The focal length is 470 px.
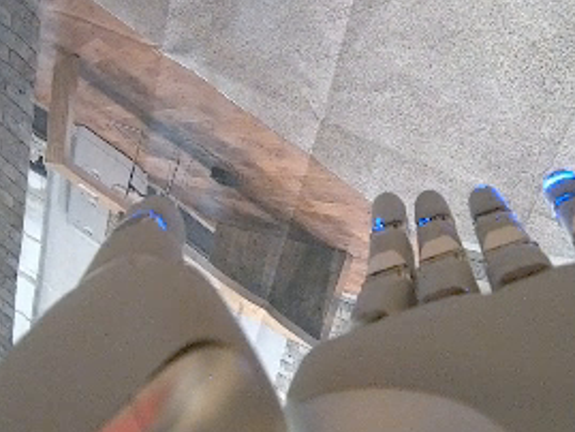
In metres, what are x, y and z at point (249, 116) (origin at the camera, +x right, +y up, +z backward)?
(-0.042, 0.106, -0.537)

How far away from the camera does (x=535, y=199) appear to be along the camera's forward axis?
40.0 centimetres

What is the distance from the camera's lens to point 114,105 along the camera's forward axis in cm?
64.4

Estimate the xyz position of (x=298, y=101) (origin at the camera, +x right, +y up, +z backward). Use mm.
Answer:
(13, 114, -500)

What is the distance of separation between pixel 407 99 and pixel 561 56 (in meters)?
0.133

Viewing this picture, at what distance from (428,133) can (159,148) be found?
13.76 inches

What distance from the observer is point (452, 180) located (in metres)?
0.434

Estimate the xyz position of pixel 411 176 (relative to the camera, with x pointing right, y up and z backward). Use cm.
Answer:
(12.3, 3.7, -45.5)

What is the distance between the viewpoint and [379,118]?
458 mm

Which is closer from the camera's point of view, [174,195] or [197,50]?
[197,50]

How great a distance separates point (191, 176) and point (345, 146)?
216mm

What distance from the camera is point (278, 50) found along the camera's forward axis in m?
0.498

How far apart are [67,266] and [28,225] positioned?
0.324 ft

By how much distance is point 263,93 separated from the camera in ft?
1.706

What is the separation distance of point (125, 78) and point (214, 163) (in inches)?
6.69

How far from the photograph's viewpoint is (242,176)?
0.560 m

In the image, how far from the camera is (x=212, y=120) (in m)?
0.565

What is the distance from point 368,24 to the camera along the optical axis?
0.442m

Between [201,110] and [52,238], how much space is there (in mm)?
369
